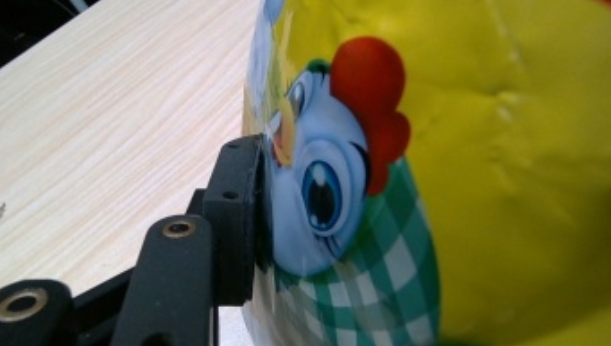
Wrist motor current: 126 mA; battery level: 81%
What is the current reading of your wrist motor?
The wrist motor current is 126 mA.

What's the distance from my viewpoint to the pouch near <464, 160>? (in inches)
Around 2.0 inches

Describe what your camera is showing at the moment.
A shiny, mostly yellow package fills the right side of the view, printed with a blue cartoon bird face that has a red comb and a green and white checked pattern below it. A black gripper with jointed links is up against the package. Behind them is a pale surface with a light wood grain.

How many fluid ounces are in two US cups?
16 fluid ounces

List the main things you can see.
Yellow printed package, black gripper, light wood-grain surface

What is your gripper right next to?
The black gripper is right next to the yellow package with the cartoon bird on it.

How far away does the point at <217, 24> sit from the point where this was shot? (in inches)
Around 13.0 inches

